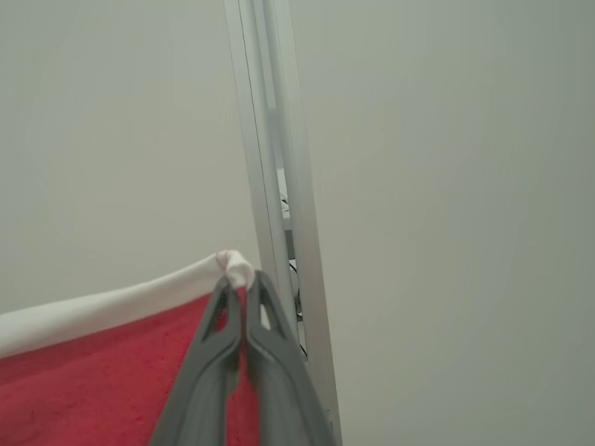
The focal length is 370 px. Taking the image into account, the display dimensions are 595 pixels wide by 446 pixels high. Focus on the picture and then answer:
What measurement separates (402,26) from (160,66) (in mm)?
301

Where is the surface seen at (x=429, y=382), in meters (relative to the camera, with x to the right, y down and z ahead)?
(0.159, 0.192, 0.458)

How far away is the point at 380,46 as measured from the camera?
452mm

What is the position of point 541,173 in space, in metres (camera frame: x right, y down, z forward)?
(0.255, -0.051, 0.431)

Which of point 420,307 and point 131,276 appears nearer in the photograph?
point 420,307

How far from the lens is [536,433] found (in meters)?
0.44

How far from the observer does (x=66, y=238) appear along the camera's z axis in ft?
1.72

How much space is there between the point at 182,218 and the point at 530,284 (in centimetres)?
42.7

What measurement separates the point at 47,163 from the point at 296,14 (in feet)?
1.34

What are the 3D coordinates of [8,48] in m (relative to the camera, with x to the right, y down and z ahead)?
(-0.426, -0.262, 0.498)

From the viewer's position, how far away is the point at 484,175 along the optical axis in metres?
0.44

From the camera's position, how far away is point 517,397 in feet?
1.45

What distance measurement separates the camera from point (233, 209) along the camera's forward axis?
0.49m

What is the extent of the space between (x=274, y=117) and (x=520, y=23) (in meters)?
0.27

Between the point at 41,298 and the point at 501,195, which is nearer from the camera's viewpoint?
the point at 501,195

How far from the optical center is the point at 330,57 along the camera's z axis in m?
0.46

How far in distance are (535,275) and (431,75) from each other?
0.25 m

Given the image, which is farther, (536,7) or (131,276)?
(131,276)

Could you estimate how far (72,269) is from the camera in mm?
524

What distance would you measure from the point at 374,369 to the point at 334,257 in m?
0.15

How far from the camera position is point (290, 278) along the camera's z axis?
1.590 ft
